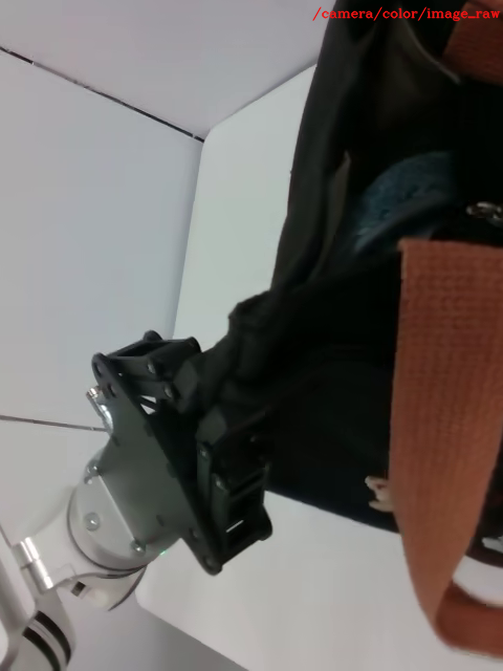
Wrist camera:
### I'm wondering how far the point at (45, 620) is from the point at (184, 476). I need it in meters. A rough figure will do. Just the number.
0.15

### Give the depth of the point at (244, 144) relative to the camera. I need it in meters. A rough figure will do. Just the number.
0.77

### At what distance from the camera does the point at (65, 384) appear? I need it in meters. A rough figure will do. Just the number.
0.73

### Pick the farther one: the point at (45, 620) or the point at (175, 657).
point at (175, 657)

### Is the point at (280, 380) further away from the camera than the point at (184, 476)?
no

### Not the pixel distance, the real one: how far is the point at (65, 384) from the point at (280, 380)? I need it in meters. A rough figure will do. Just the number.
0.59

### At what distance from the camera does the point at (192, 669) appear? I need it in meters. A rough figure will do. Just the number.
0.79

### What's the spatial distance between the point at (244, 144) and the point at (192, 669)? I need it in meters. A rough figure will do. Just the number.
0.65

